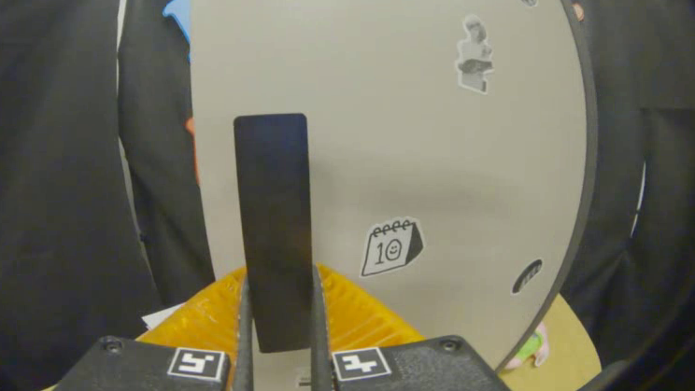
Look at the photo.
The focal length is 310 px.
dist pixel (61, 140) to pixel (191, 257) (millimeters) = 681
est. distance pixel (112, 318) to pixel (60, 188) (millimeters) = 624
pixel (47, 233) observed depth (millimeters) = 634
